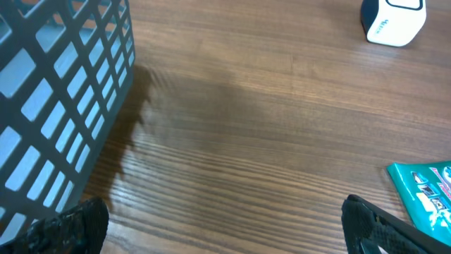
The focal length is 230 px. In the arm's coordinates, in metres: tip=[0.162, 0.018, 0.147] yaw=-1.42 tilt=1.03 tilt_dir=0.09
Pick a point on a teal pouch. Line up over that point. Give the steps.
Teal pouch: at (421, 180)
Going straight down, the gripper lands at: (209, 247)
Offset right in the picture ≈ 0.259 m
Offset up in the picture ≈ 0.076 m
Picture right, in the arm's axes = (cos(yaw), sin(yaw)) = (cos(-1.42), sin(-1.42)) = (0.150, -0.989)
Picture up, in the arm's axes = (-sin(yaw), cos(yaw)) = (0.989, 0.150)
Move = offset right × picture right + offset up × picture up = 0.259 × (0.150, -0.989) + 0.076 × (0.989, 0.150) = (0.114, -0.245) m
Goal = tip + move = (0.162, 0.018) + (0.114, -0.245) = (0.276, -0.227) m
Length of the move = √(0.114² + (-0.245)²) = 0.270 m
Lined up before the move (within 0.02 m)? 0.270 ≥ 0.02, so no
